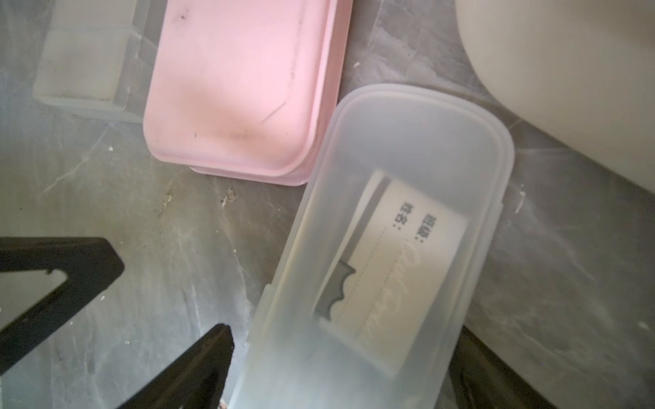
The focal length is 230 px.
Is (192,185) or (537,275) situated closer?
(537,275)

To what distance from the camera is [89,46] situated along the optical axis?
0.136m

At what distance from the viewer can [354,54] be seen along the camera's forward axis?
122mm

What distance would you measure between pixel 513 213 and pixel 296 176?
0.318 ft

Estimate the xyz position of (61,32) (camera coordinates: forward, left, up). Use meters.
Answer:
(0.144, 0.169, 0.101)

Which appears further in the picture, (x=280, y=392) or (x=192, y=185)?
(x=192, y=185)

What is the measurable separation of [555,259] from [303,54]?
0.433ft

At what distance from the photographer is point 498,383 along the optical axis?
0.066 m

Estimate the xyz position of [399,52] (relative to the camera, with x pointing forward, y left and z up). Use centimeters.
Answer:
(11.6, -3.4, 7.2)

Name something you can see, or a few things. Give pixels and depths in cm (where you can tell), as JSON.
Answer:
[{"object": "pink pencil case", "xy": [241, 81], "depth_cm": 10.4}, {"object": "frosted translucent pencil case", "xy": [408, 159]}]

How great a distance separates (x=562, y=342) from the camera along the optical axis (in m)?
0.090

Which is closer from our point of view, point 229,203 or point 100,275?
point 100,275

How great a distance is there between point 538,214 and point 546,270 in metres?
0.021

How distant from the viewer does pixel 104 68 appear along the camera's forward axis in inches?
5.16

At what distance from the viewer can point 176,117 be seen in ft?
0.360

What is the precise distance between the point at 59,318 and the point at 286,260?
8.7cm

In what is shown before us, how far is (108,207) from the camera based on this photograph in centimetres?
15.5

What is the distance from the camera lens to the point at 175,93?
11.1 centimetres
